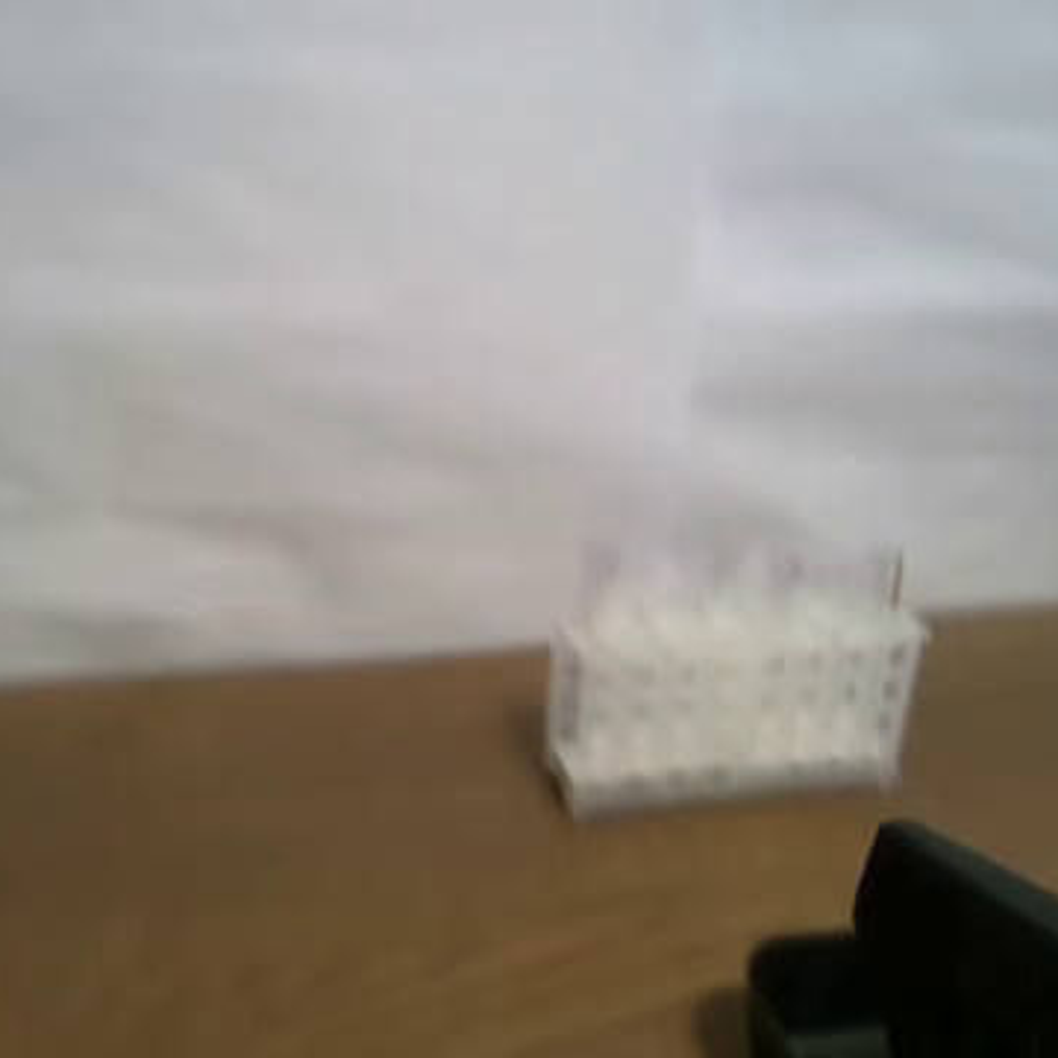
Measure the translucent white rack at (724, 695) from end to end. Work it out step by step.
Actual size ≈ 18.3 cm
Edges: (549, 716), (912, 678)
Apparent size = √((912 - 549)² + (716 - 678)²) = 365 px
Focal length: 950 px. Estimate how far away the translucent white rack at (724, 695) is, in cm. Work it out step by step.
Distance = focal length · actual size / apparent size = 950 · 18.3 / 365 = 47.6 cm
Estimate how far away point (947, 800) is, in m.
0.480
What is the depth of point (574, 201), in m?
0.560
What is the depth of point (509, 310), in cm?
57.5
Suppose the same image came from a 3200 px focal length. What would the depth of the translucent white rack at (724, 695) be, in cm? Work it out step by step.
Distance = focal length · actual size / apparent size = 3200 · 18.3 / 365 = 160.4 cm
